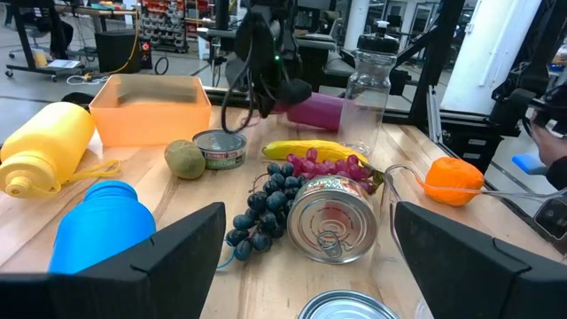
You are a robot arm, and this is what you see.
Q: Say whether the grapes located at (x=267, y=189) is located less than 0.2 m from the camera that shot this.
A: no
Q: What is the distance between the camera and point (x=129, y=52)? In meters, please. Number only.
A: 3.803
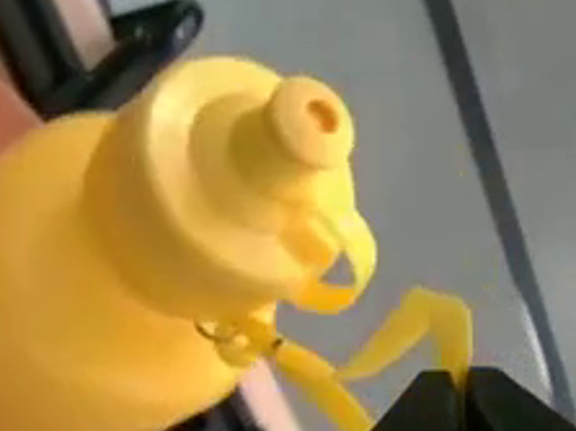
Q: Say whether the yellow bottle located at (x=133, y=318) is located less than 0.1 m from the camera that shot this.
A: no
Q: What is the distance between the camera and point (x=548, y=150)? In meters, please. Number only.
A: 1.902
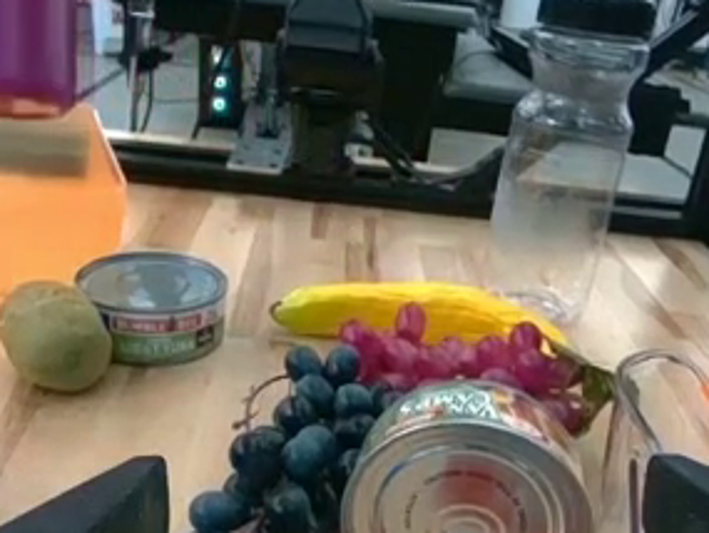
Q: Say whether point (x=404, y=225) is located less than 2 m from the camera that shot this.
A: yes
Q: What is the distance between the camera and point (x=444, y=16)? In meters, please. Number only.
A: 1.060
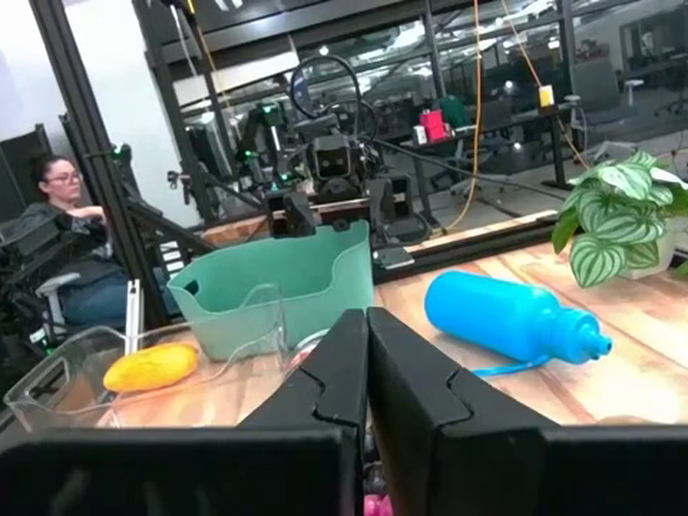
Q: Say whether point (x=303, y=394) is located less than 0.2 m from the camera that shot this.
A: yes
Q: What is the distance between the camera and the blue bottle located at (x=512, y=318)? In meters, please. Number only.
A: 0.439
